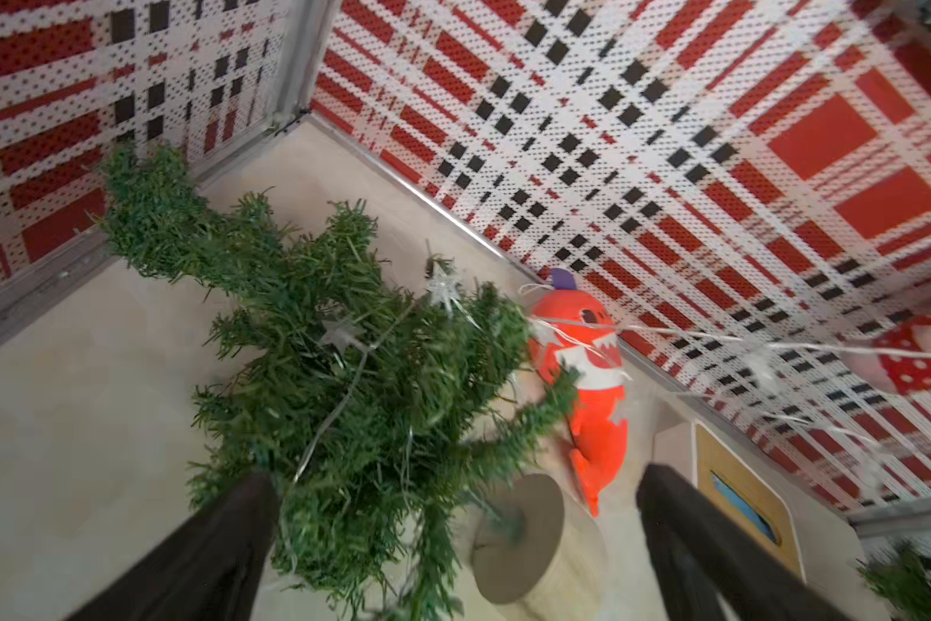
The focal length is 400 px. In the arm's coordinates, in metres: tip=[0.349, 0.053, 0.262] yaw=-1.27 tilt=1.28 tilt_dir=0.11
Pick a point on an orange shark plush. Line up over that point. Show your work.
Orange shark plush: pixel (585, 346)
Where the gripper would land: (249, 598)
Error right in the image ≈ 0.261 m
Error up in the image ≈ 0.206 m
Image right, in the arm's axes = (cos(yaw), sin(yaw)) = (cos(-1.27), sin(-1.27)) = (0.296, -0.955)
Image up, in the arm's axes = (-sin(yaw), cos(yaw)) = (0.955, 0.296)
Move = error right × image right + error up × image up = 0.261 × (0.296, -0.955) + 0.206 × (0.955, 0.296) = (0.274, -0.188) m
Target = tip + move = (0.349, 0.053) + (0.274, -0.188) = (0.623, -0.135) m
Distance to move = √(0.274² + (-0.188)²) = 0.332 m
Lined up to begin with (within 0.02 m)? 0.332 ≥ 0.02, so no
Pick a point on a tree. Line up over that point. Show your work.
Tree: pixel (368, 388)
Where the gripper would land: (249, 598)
Error right in the image ≈ 0.011 m
Error up in the image ≈ 0.074 m
Image right, in the arm's axes = (cos(yaw), sin(yaw)) = (cos(-1.27), sin(-1.27)) = (0.296, -0.955)
Image up, in the arm's axes = (-sin(yaw), cos(yaw)) = (0.955, 0.296)
Move = error right × image right + error up × image up = 0.011 × (0.296, -0.955) + 0.074 × (0.955, 0.296) = (0.074, 0.011) m
Target = tip + move = (0.349, 0.053) + (0.074, 0.011) = (0.423, 0.064) m
Distance to move = √(0.074² + 0.011²) = 0.075 m
Lined up to begin with (within 0.02 m)? 0.075 ≥ 0.02, so no
